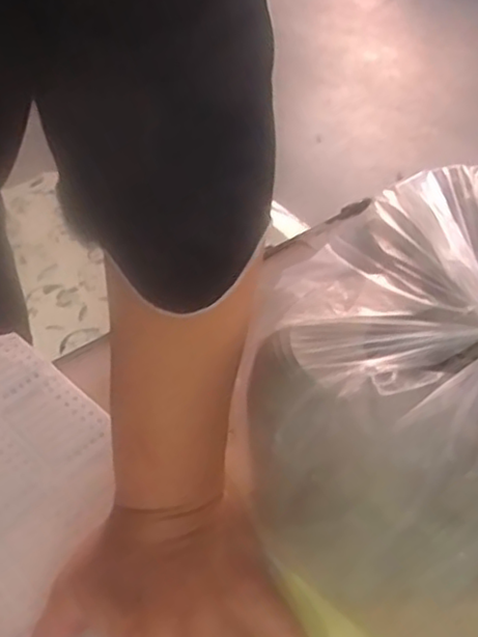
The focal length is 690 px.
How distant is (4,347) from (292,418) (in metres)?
0.268

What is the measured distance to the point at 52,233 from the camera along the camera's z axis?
44.0 centimetres

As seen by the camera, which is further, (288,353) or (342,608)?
(342,608)

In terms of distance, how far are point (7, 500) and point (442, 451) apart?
0.261 metres

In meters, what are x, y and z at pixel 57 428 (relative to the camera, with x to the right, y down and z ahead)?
(-0.115, 0.071, 0.434)

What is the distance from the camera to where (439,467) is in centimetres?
25.6

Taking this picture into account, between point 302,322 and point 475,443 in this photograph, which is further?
point 302,322

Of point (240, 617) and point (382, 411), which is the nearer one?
point (382, 411)

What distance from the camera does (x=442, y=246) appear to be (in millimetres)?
323

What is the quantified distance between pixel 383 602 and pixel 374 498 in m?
0.091

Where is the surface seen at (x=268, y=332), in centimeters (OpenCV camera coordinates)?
(1.4, 0.7, 32.0)

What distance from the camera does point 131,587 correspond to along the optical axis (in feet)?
1.041

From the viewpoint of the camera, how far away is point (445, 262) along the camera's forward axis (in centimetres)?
31.6

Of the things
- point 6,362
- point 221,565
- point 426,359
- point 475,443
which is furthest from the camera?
point 6,362

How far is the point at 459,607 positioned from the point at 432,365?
13.5 cm

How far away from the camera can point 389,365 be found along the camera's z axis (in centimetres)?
28.7

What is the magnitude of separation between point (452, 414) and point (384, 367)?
0.034 metres

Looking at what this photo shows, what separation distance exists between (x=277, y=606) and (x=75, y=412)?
19.0cm

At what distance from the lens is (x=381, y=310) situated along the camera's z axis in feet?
1.002

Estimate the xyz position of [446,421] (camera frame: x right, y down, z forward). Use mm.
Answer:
(80, 40, 264)

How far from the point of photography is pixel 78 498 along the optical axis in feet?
1.296

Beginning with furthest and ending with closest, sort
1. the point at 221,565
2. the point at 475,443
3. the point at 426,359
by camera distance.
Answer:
the point at 221,565 → the point at 426,359 → the point at 475,443

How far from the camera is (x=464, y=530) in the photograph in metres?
0.278
